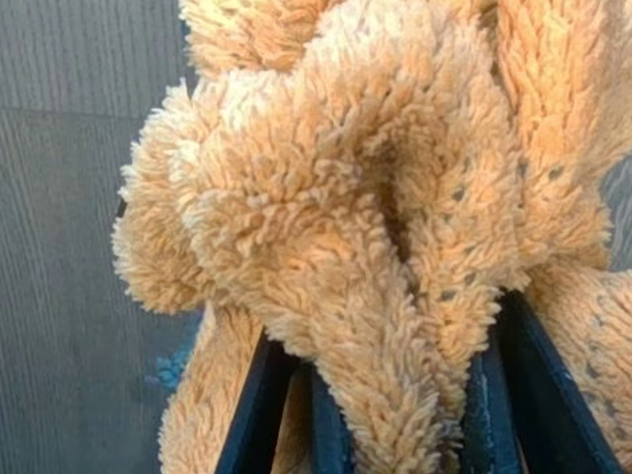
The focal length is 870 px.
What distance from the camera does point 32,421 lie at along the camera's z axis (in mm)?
500

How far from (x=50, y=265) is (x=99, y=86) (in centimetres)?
10.2

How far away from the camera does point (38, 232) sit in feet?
1.508

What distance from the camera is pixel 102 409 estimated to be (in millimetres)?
495

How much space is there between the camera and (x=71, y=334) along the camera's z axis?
18.87 inches

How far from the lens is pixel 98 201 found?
0.452 metres

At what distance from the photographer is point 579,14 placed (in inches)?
4.01

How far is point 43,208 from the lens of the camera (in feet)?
1.492

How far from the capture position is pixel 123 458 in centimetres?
50.6

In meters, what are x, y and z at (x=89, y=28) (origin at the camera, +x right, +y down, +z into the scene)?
(-0.108, -0.099, 0.423)

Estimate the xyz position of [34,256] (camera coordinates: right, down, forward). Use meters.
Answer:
(-0.151, 0.011, 0.465)

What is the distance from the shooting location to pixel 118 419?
0.497 m

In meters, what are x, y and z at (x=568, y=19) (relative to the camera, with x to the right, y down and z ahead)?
(0.029, -0.025, 0.102)
